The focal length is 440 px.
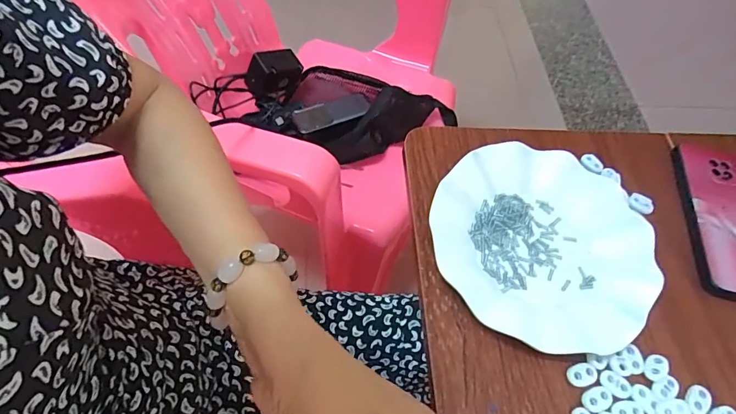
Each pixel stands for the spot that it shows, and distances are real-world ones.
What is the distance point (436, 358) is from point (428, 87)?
603mm

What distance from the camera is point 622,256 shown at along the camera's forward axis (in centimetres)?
37.1

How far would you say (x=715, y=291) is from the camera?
14.78 inches

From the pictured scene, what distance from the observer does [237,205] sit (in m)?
0.263

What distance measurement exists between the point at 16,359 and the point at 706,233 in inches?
19.94

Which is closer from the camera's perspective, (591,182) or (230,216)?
(230,216)

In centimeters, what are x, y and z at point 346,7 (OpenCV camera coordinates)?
(-6.2, -58.7, 128.1)

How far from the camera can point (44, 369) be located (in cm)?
18.5

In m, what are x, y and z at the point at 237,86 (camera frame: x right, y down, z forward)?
(-0.214, -0.198, 0.714)

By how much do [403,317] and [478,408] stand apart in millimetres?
159

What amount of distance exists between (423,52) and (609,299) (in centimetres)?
74.3

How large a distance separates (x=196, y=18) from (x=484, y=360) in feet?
1.991

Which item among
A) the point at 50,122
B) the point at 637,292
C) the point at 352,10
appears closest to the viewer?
the point at 50,122

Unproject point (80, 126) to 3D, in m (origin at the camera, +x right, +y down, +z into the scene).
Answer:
(-0.175, -0.049, 0.265)

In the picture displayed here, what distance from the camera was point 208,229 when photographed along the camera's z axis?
10.30 inches

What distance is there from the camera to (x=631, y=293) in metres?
0.348

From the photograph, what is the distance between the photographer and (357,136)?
2.188 feet

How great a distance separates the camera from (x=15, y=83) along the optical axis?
8.41 inches

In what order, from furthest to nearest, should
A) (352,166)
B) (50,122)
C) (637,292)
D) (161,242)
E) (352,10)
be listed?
(352,10) > (352,166) > (161,242) > (637,292) > (50,122)

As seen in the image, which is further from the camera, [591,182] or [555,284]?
[591,182]

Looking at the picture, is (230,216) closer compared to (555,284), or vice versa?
(230,216)

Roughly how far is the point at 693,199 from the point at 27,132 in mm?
532

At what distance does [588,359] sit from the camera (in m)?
0.328
